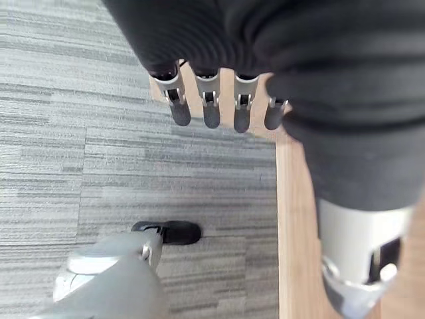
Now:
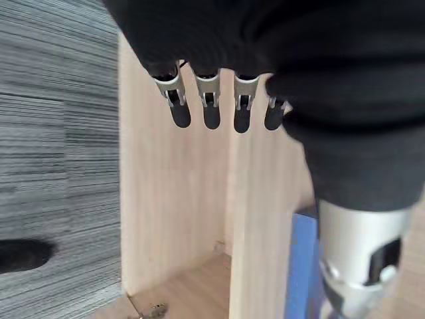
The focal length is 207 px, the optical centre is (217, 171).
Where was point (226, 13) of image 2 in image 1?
on the gripper
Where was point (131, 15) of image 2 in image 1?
on the gripper
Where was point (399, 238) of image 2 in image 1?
on the gripper
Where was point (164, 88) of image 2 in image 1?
on the gripper
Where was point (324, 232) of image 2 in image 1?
on the gripper
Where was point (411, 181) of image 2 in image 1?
on the gripper
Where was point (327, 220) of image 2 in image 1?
on the gripper
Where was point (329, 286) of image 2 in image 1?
on the gripper
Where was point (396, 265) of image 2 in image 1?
on the gripper
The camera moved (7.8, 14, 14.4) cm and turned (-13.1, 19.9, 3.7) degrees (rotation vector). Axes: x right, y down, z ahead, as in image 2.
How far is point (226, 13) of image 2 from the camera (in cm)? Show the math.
Same point in image 1: it moves with the camera, so can't triangulate
Depth ≈ 6.0 cm
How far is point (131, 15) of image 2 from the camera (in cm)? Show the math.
Same point in image 1: it moves with the camera, so can't triangulate
Depth ≈ 6.6 cm
